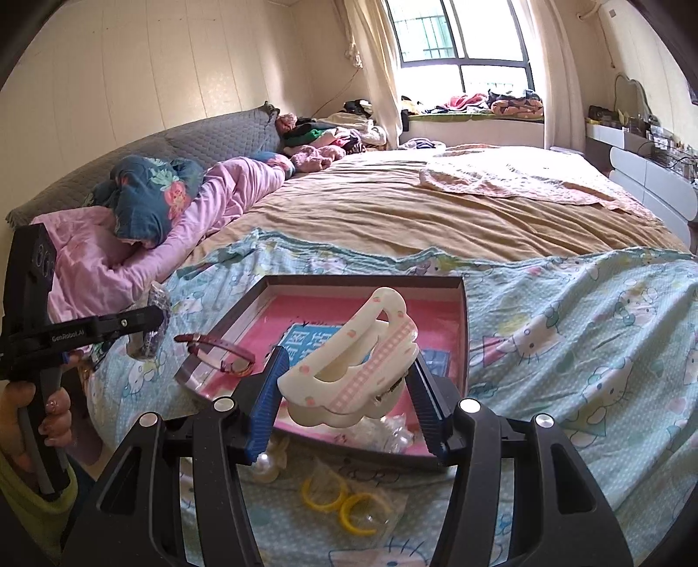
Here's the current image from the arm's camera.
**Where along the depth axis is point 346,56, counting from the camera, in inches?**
80.1 inches

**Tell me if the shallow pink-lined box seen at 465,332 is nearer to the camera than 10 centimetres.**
no

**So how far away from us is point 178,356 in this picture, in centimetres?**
34.3 centimetres

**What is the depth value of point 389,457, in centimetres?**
16.0 centimetres

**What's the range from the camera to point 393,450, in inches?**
7.1 inches

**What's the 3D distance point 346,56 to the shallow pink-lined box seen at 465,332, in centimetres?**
304.6 centimetres

